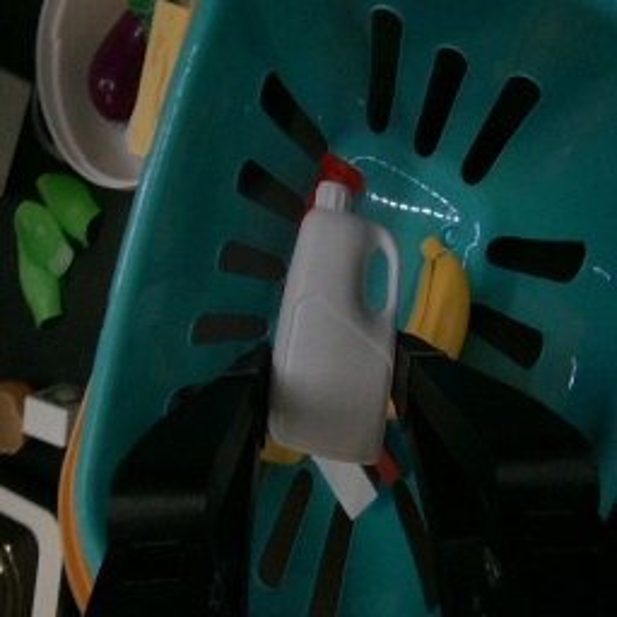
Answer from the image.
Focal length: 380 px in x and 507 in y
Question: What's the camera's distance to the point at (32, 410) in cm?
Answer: 27.8

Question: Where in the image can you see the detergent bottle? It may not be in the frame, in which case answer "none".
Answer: (336, 316)

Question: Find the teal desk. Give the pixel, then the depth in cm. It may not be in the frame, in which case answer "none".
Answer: none

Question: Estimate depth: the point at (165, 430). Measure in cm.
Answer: 8.5

